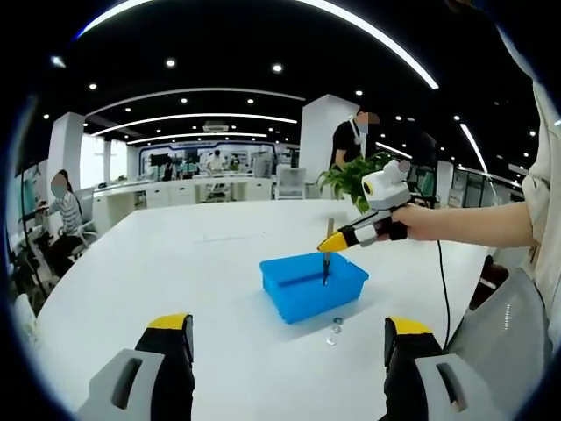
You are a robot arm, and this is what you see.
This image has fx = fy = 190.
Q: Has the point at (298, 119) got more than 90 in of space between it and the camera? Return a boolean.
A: true
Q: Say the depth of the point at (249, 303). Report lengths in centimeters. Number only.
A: 29.3
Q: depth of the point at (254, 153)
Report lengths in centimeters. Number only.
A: 466.7
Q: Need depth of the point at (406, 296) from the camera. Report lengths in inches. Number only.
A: 12.4
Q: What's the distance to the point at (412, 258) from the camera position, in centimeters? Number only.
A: 48.7
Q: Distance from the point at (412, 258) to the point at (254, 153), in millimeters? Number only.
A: 4896
